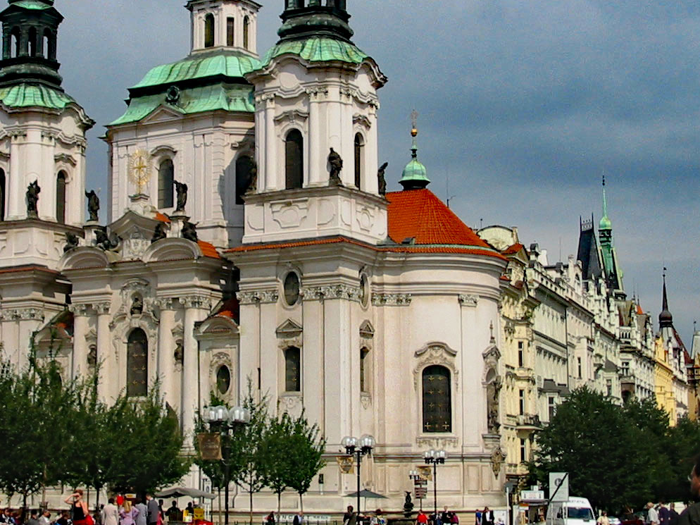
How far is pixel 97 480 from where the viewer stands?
2193 inches

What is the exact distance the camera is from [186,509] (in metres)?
55.5

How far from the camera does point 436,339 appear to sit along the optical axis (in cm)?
6708

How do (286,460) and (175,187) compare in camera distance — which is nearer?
(286,460)

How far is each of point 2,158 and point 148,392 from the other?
16883 millimetres

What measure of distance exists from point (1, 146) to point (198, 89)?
11089 mm

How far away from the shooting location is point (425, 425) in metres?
66.5

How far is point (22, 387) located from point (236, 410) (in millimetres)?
19164

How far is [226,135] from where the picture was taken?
236 ft

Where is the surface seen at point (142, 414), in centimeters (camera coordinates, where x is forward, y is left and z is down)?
(6140, 909, 667)

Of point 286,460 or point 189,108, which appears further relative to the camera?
point 189,108

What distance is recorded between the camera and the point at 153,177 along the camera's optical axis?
73384 millimetres

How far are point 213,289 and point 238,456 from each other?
41.7 ft

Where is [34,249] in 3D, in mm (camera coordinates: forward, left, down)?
(72198, 16344, -649)

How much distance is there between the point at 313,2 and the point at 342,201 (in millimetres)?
10891

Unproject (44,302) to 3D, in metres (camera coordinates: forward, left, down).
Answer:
(72.73, 15.93, 2.11)

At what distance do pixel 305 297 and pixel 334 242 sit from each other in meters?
3.14

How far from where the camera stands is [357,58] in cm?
6765

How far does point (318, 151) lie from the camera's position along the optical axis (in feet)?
214

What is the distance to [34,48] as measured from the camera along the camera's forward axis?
75811 millimetres
